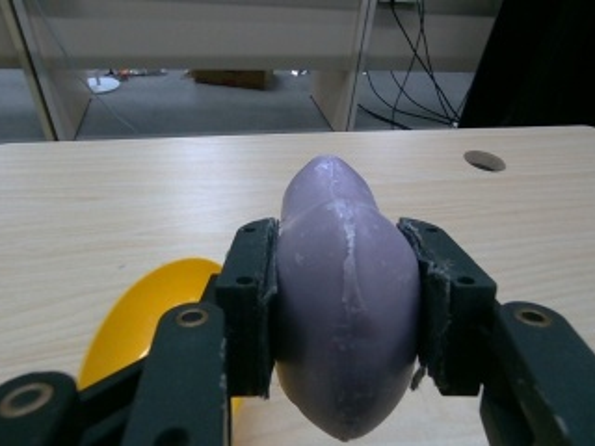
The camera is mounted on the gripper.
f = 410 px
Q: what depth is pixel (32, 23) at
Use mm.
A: 1701 mm
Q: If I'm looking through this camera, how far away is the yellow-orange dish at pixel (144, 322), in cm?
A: 23.4 cm
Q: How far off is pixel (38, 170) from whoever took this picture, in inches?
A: 15.9 in
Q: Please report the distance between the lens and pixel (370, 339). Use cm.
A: 7.1 cm
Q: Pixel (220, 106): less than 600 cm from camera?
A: yes
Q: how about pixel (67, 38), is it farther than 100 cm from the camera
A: yes
